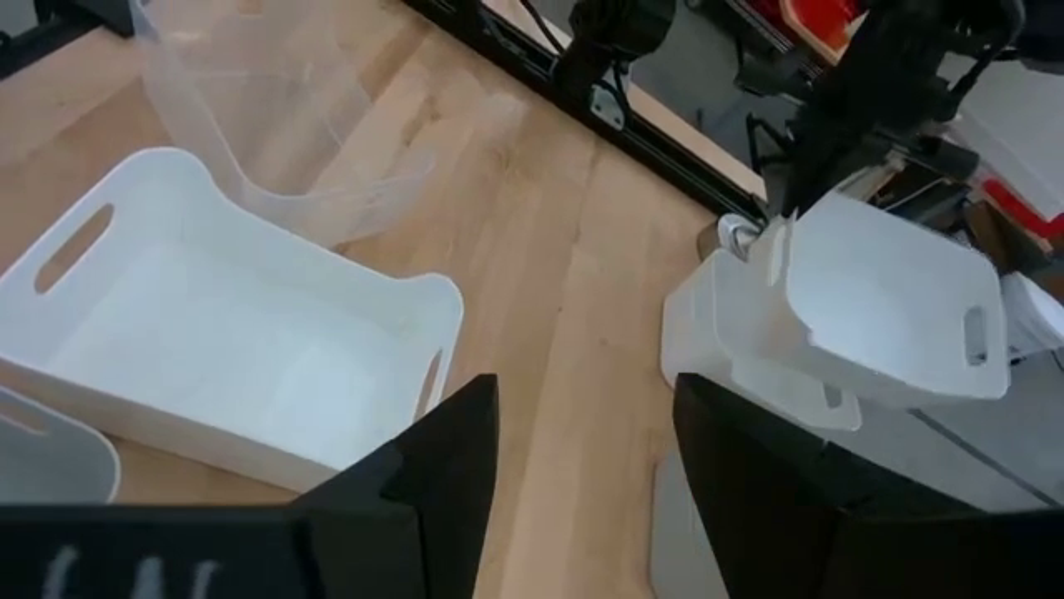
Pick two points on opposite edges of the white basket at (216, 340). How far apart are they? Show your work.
Actual span ~ 13.5 cm
Edges: (167, 450), (274, 226)
Span in pixels = sqrt((274 - 167)**2 + (450 - 226)**2) = 248 px
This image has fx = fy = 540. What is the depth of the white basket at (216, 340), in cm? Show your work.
Distance from the camera = focal length * actual span / span in pixels = 540 * 13.5 / 248 = 29.4 cm
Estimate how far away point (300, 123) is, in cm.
44.6
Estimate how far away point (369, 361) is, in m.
0.372
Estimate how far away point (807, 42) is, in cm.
214.0
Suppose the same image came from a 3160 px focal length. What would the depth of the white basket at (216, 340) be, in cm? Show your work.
Distance from the camera = focal length * actual span / span in pixels = 3160 * 13.5 / 248 = 172.0 cm
